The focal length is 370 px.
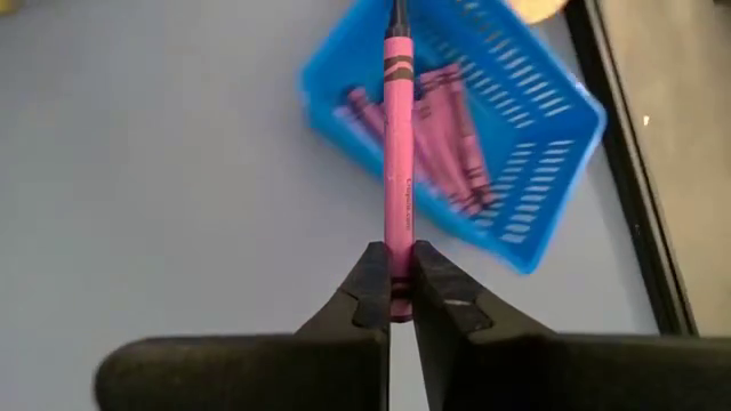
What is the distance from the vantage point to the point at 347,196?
0.708 ft

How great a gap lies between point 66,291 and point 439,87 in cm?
22.0

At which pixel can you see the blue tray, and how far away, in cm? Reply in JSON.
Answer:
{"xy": [537, 148], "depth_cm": 24.1}

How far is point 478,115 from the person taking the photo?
9.92 inches

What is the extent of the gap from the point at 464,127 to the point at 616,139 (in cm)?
15.3

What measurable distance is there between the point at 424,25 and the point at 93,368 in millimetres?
249

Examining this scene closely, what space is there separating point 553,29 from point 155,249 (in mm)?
312

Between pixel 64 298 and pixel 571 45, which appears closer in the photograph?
pixel 64 298

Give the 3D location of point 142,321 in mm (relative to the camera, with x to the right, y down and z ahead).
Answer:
(-105, 55, 174)

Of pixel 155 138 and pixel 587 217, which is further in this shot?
pixel 587 217

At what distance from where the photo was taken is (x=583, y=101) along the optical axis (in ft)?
0.702

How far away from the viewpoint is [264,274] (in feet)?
0.643

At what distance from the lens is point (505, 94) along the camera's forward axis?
23.7cm

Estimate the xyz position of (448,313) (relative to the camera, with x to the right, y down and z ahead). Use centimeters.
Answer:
(1.6, 2.0, 6.9)

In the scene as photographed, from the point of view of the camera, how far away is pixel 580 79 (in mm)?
293

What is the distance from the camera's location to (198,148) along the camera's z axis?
0.613 feet

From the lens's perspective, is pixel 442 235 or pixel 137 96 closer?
pixel 137 96

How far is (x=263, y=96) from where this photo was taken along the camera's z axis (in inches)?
7.89
